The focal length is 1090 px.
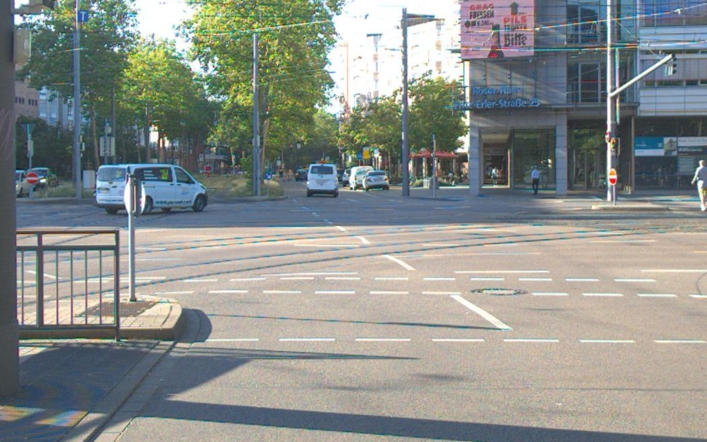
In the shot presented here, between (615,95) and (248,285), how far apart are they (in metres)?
46.0

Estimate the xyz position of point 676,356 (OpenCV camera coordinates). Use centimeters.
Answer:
(274, 110, 923)

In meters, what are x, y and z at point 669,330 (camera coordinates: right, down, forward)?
(3.15, 1.04, 10.83)

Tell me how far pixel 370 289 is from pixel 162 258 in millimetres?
6607

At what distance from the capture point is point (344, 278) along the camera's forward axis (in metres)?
16.0

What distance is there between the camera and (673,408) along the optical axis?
7.25 m

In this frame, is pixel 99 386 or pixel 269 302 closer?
pixel 99 386

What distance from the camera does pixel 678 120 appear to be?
62.0 metres

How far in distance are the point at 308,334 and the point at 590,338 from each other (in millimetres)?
2674

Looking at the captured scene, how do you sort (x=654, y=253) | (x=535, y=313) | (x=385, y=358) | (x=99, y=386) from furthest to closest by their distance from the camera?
(x=654, y=253)
(x=535, y=313)
(x=385, y=358)
(x=99, y=386)

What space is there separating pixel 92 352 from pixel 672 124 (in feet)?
187

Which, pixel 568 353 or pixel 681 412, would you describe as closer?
pixel 681 412

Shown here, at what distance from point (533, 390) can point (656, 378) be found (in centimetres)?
114

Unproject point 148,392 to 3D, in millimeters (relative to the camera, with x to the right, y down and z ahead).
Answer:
(-1454, 1160, 7804)

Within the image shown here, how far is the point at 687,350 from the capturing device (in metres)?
9.65

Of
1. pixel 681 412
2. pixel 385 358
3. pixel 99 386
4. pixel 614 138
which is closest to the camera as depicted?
pixel 681 412

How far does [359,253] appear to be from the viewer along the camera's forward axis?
2090 centimetres

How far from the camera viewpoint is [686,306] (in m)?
12.9

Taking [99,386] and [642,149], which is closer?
[99,386]

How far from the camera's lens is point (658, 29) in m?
59.8

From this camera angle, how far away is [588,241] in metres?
23.1

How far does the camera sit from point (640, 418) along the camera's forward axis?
23.3 feet

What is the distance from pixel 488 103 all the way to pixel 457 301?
50.6 metres
